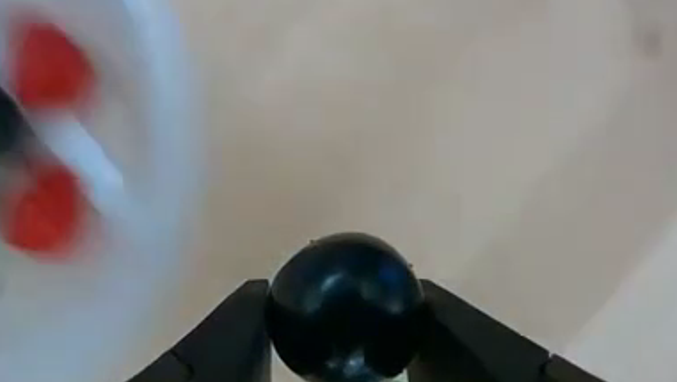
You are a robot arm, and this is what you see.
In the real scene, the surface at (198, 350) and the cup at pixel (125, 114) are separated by 0.126 m, point to point.
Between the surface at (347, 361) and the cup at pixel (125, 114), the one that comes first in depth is the surface at (347, 361).
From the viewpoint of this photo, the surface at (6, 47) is 0.168 m away.
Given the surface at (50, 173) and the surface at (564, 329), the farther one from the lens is the surface at (564, 329).
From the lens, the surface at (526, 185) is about 0.214 m away.
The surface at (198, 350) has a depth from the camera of 0.072 m.
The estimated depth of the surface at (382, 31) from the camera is 0.202 m.
